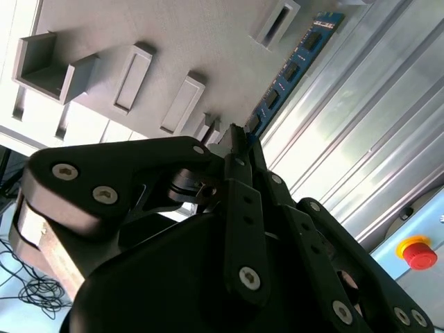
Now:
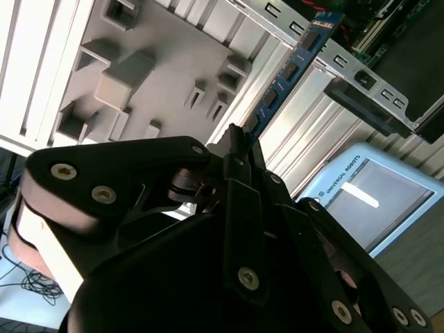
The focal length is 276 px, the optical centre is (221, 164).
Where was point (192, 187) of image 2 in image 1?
moved
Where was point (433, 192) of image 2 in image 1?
out of view
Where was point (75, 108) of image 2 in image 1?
[56, 45]
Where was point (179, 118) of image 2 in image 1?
[239, 69]
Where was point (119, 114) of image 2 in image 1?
[135, 57]
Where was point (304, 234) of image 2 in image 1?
on the gripper
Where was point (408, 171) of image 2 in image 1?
out of view
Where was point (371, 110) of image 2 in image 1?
out of view
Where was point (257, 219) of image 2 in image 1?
on the gripper
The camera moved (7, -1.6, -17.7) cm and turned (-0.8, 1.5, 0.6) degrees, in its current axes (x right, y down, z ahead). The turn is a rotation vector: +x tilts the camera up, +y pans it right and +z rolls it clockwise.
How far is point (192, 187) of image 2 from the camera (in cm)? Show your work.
Match in image 1: it moved, so can't triangulate
Depth ≈ 11.3 cm
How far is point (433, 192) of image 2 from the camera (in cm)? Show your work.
Match in image 1: out of view, so can't triangulate
Depth ≈ 47.5 cm
